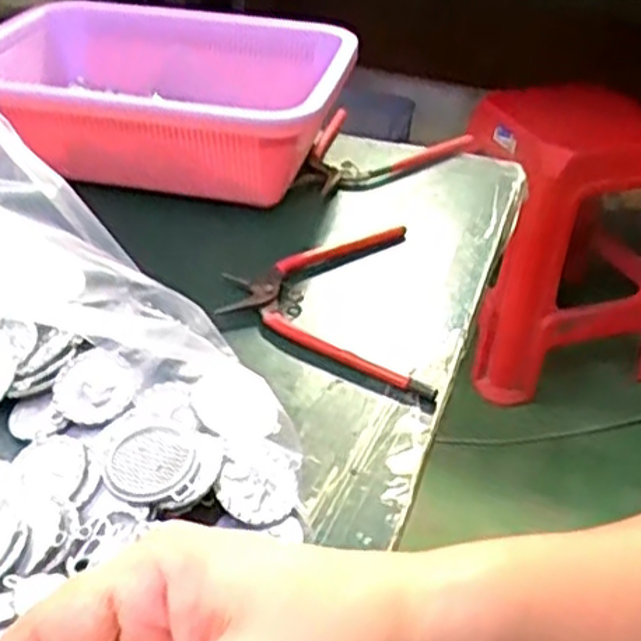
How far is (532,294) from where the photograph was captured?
143.6 centimetres

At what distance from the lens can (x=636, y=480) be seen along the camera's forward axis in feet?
4.76

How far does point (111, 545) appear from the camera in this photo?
0.33m

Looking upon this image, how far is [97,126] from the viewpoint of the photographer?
1.767 ft

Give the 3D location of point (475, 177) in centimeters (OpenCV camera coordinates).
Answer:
(11.8, -10.9, 65.1)

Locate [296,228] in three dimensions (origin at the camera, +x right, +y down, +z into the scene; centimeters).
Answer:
(-1.7, -6.5, 60.5)

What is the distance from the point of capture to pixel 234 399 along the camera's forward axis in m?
0.39

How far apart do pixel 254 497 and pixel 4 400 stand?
137 mm

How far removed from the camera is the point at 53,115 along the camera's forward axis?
53.8 centimetres

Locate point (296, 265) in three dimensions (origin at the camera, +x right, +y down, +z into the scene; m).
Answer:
(-0.015, -0.033, 0.515)

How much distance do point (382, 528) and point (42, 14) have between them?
1.611 feet

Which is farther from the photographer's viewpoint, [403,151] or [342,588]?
[403,151]

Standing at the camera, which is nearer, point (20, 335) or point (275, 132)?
point (20, 335)

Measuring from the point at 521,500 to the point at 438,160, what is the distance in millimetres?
865

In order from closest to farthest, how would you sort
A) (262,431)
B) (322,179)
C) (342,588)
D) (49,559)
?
(342,588) < (49,559) < (262,431) < (322,179)

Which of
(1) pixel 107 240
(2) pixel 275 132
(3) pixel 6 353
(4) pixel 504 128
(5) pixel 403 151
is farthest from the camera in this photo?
(4) pixel 504 128

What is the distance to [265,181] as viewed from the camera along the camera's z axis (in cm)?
56.5

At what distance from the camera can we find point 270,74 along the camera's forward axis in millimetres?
661

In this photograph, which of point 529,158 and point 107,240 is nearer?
point 107,240

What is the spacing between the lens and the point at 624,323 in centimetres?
155.7

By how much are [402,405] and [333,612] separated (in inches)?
8.18

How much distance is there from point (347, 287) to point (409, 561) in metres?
0.54

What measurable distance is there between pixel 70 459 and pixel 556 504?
121.3 centimetres
